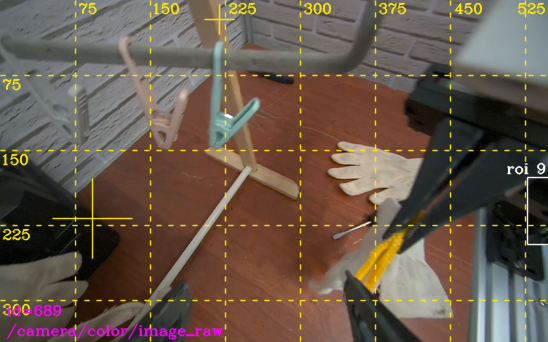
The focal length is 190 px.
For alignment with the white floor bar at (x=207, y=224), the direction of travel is left.
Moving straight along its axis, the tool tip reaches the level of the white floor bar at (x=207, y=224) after 21.0 centimeters.
